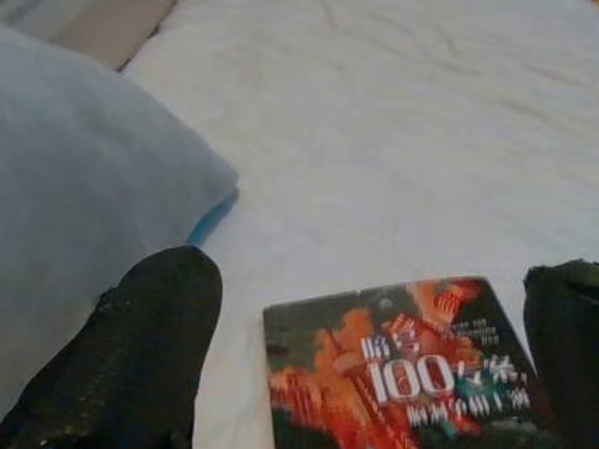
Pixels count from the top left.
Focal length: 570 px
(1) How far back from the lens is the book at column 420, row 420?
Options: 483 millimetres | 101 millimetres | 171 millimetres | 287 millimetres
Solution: 287 millimetres
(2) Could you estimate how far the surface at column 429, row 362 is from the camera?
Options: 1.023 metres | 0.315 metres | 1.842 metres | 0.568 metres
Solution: 0.315 metres
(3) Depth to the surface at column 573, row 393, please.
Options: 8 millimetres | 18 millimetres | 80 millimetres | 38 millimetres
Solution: 80 millimetres
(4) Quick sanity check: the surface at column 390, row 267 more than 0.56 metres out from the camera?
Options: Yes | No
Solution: No
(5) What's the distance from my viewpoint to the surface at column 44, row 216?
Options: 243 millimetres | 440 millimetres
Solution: 243 millimetres
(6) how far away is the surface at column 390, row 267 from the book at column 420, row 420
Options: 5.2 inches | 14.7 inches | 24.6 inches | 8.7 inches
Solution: 5.2 inches
